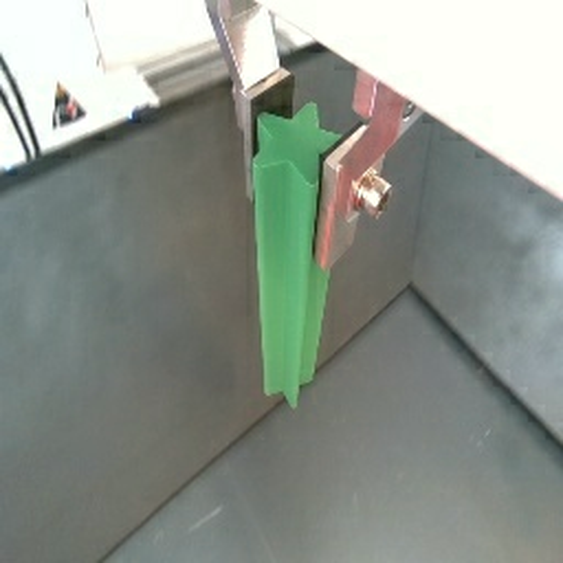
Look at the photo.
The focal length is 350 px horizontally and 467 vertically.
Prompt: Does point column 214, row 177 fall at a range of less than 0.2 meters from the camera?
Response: no

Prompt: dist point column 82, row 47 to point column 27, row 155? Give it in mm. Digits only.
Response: 101

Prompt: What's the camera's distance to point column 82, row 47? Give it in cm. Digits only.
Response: 35.6

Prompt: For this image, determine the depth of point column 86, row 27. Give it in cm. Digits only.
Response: 36.1

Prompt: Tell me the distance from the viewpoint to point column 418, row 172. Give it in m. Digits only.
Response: 0.392

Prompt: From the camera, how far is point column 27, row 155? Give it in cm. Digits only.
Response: 34.2

